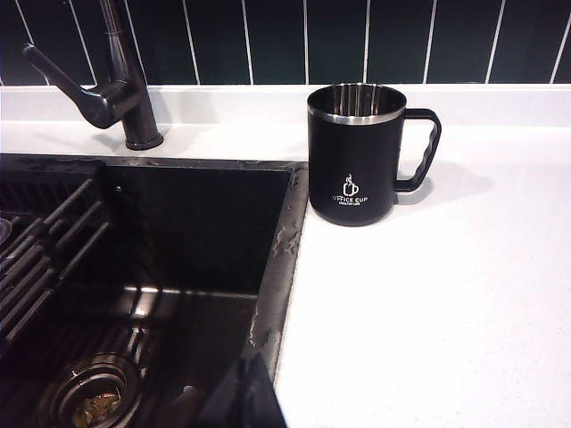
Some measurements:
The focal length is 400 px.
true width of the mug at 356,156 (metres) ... 0.112
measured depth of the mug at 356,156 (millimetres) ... 336
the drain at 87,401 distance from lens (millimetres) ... 489
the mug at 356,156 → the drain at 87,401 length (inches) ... 17.0
